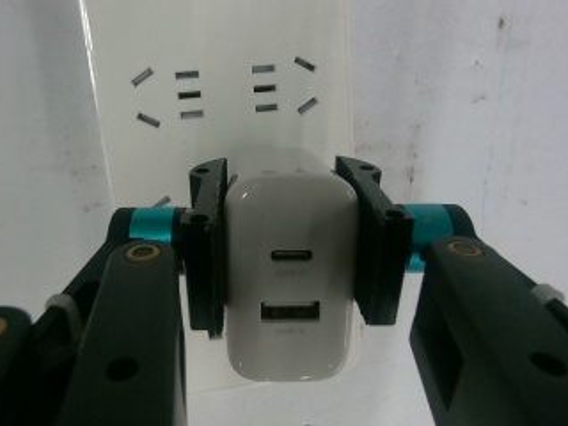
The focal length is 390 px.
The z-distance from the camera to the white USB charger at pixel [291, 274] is 3.6 inches.
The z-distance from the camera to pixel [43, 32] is 5.3 inches.
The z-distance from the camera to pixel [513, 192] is 7.6 inches.
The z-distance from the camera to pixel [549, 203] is 7.8 inches.
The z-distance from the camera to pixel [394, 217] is 3.3 inches.
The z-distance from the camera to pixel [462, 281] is 2.8 inches.
